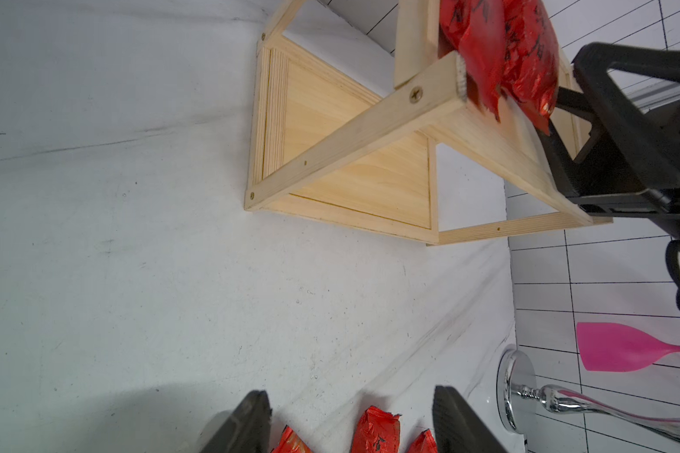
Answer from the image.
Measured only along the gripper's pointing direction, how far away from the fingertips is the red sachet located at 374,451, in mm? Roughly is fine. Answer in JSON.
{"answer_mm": 122}
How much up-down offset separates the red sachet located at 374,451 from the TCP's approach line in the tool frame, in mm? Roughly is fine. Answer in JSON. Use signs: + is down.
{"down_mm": 252}
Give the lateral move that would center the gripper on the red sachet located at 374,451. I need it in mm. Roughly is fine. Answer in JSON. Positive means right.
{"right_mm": 33}
